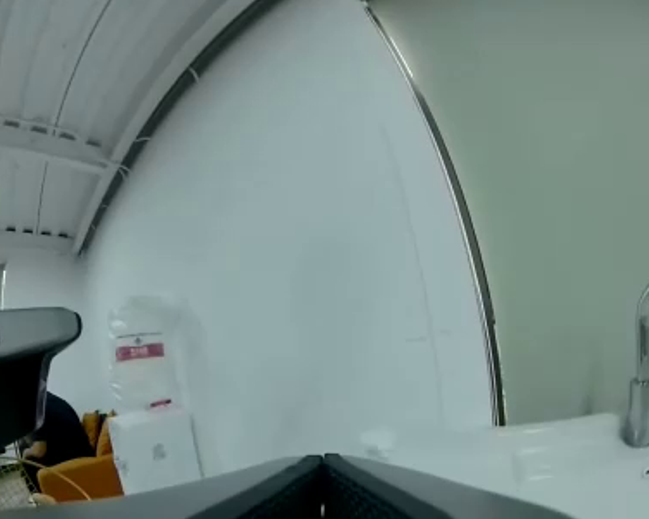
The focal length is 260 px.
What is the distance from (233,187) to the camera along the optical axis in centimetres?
95.1

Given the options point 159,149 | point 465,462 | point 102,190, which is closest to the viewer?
point 465,462

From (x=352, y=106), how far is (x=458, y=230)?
472mm

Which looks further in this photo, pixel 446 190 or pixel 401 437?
pixel 446 190

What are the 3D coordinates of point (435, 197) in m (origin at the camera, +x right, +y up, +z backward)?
(0.232, 0.138, -0.539)

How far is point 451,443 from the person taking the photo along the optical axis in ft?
1.262

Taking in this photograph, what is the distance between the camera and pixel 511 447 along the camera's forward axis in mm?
316

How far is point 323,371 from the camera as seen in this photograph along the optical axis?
0.590m

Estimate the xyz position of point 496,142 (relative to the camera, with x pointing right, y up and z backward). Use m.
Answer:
(0.449, 0.334, -0.628)

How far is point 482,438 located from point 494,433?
0.081 ft

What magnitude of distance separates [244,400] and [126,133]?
205.5 centimetres

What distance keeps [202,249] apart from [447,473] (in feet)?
3.465

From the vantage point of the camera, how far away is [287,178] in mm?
796

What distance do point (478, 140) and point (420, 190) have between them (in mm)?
295

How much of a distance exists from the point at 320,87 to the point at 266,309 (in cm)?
72.8

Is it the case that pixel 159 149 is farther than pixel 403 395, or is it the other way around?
pixel 159 149

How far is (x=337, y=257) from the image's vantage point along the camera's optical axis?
639mm

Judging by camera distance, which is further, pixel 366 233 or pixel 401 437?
pixel 366 233

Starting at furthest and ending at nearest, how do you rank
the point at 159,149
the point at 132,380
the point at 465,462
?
the point at 159,149, the point at 132,380, the point at 465,462

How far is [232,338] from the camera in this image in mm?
799

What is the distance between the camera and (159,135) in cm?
164.0

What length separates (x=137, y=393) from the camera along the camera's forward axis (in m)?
0.793

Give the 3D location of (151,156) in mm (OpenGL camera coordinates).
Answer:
(-1192, 780, -1655)
